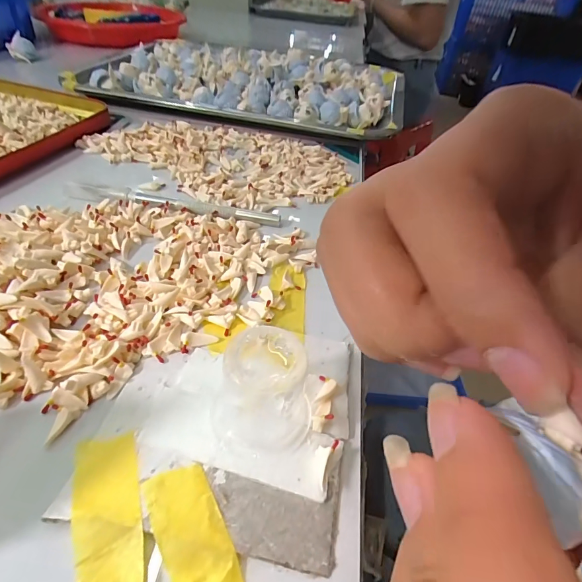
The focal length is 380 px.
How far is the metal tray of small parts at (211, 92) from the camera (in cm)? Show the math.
Endpoints: (64, 72), (400, 126)
Physical size ≈ 39.8 cm
Apparent size = sqrt((400 - 64)^2 + (126 - 72)^2) = 340 px
Distance = focal length * physical size / apparent size = 380 * 39.8 / 340 = 44.5 cm
